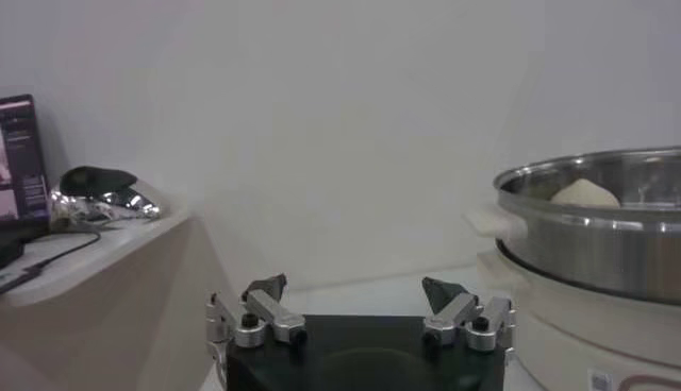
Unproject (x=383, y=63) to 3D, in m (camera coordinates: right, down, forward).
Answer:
(0.075, -0.243, 0.635)

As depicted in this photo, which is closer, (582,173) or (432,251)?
(582,173)

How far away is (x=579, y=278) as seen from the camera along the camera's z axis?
304 mm

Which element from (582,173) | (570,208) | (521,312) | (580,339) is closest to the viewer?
(570,208)

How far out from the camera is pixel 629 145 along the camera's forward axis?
0.641m

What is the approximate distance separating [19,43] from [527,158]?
964mm

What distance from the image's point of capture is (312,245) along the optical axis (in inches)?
27.94

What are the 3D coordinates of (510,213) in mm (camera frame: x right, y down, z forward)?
(177, 17, 368)

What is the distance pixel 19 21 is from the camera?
62.5 centimetres

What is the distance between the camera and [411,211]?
2.269 feet

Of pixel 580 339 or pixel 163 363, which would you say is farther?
pixel 163 363

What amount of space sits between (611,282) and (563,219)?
0.199 feet

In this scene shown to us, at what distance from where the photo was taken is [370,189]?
0.683 meters

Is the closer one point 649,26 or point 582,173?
point 582,173

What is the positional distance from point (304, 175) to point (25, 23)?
569 millimetres

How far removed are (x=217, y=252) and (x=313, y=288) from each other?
0.690ft

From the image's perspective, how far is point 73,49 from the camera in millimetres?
633

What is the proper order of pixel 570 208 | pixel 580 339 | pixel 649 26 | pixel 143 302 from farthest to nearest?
pixel 143 302 > pixel 649 26 > pixel 580 339 > pixel 570 208

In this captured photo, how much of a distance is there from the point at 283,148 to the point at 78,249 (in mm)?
356

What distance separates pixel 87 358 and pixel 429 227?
2.672 ft

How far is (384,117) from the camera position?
0.654 m

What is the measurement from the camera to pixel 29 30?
0.628m

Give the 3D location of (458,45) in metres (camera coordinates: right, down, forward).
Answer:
(0.209, -0.274, 0.629)
